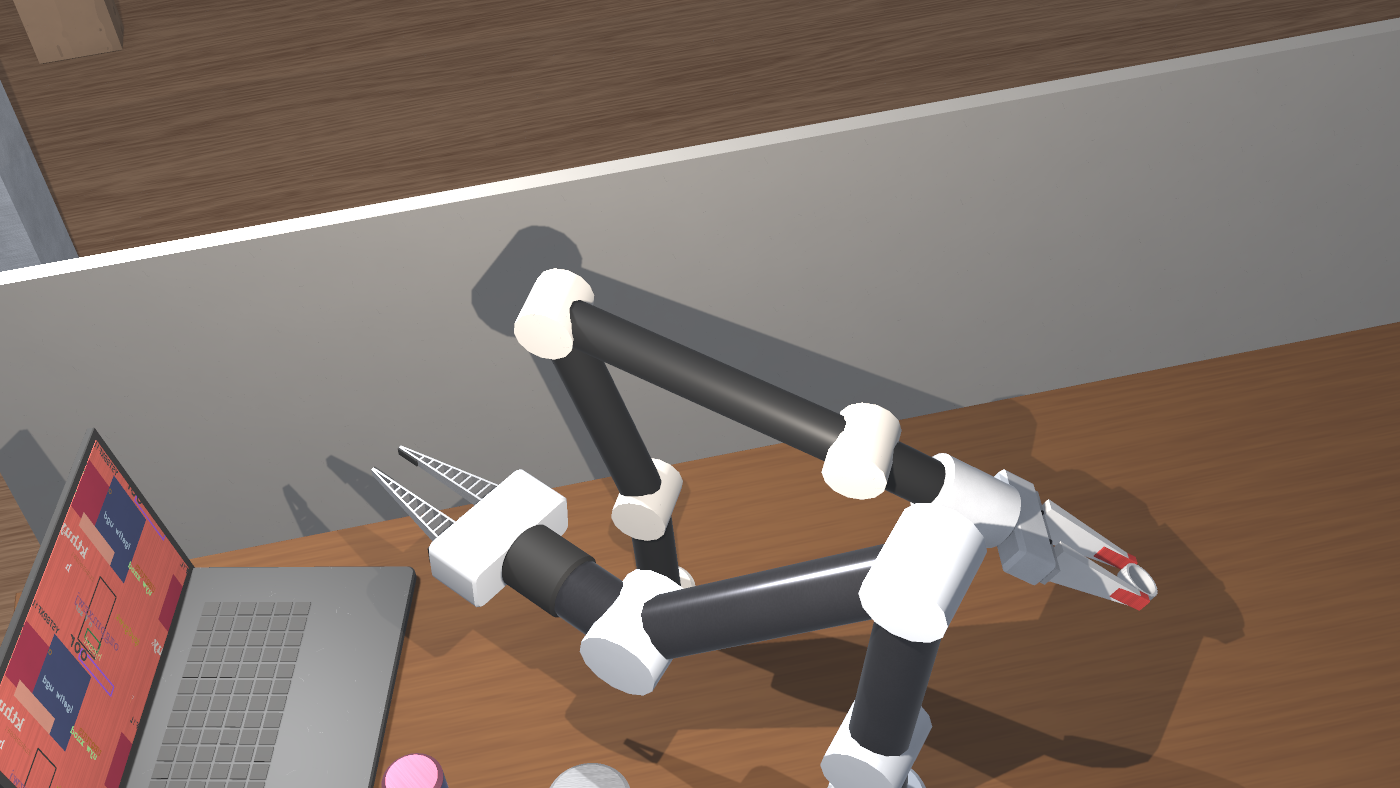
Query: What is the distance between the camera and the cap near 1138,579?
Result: I'd estimate 5.1 feet.
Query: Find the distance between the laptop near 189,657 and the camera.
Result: I'd estimate 5.7 feet.
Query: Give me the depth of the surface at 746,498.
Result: It's about 6.1 feet away.
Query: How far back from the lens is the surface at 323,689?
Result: 5.6 feet, roughly.
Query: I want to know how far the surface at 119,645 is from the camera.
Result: Maybe 5.5 feet.
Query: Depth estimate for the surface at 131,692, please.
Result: Somewhere near 5.5 feet.
